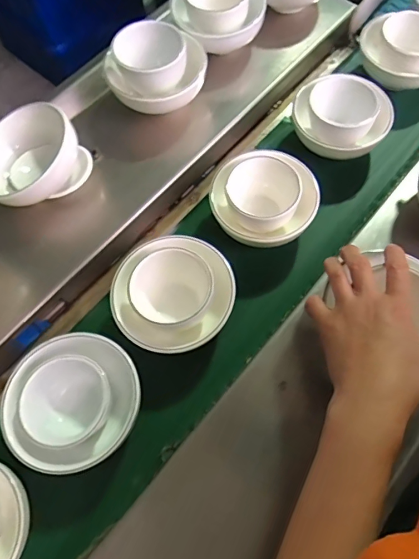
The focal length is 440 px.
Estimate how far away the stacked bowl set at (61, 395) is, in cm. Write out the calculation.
Edge pixels: (69, 333), (69, 474)
True size: about 12.8 cm
Apparent size = 474 - 333 = 141 px
Depth = focal length * true size / apparent size = 440 * 12.8 / 141 = 39.9 cm
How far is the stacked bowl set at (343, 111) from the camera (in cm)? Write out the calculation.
Edge pixels: (292, 116), (394, 116)
True size: about 12.3 cm
Apparent size = 394 - 292 = 102 px
Depth = focal length * true size / apparent size = 440 * 12.3 / 102 = 53.1 cm
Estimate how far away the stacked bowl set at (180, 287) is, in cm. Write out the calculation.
Edge pixels: (109, 294), (235, 294)
True size: about 12.9 cm
Apparent size = 235 - 109 = 126 px
Depth = focal length * true size / apparent size = 440 * 12.9 / 126 = 45.0 cm
